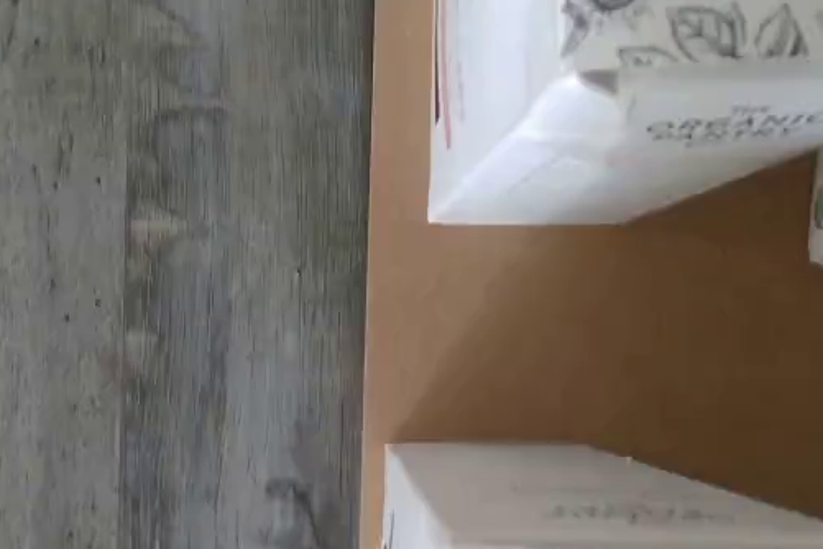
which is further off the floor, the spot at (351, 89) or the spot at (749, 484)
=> the spot at (749, 484)
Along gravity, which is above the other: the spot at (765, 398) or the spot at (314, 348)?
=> the spot at (765, 398)
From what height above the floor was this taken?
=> approximately 15.6 inches
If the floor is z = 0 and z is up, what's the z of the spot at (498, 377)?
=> approximately 2.9 inches
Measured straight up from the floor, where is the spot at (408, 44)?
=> approximately 2.8 inches
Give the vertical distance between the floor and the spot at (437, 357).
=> approximately 2.8 inches
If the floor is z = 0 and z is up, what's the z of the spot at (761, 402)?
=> approximately 3.0 inches
